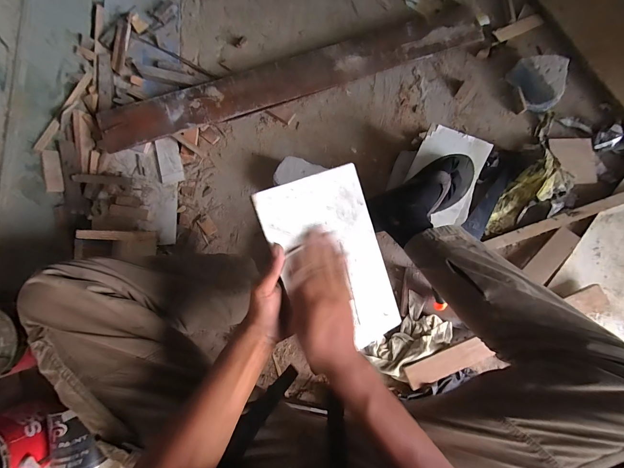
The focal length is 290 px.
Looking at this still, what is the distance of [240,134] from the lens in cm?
81.4

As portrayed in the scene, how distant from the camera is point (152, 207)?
0.77m

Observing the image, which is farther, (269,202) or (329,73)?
(329,73)

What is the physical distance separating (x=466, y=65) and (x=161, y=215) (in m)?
0.95

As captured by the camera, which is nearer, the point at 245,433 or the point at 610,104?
the point at 245,433

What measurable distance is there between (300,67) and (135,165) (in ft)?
1.71

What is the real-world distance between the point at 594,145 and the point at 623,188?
0.14 m

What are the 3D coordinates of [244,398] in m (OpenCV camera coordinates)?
(-0.082, 0.201, 0.359)

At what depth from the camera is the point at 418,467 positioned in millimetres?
300

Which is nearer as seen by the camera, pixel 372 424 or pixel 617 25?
pixel 372 424

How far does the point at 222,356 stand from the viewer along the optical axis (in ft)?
1.20

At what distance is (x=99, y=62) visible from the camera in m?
0.82

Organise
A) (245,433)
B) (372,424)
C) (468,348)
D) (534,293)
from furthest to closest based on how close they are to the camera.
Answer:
(468,348) → (534,293) → (245,433) → (372,424)

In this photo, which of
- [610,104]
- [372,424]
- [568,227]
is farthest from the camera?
[610,104]

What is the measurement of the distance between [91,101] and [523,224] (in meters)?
1.20

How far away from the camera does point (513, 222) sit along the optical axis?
30.04 inches

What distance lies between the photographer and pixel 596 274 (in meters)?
0.73

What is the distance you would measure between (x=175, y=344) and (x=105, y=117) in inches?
26.33

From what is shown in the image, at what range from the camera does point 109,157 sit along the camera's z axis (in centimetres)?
78.3

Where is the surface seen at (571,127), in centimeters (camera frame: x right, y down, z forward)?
(71.7, -29.4, 81.4)

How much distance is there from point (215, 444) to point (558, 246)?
0.86m

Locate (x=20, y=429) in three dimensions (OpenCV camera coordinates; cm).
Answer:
(-56.9, 38.3, 57.4)

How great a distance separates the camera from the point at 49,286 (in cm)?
38.8
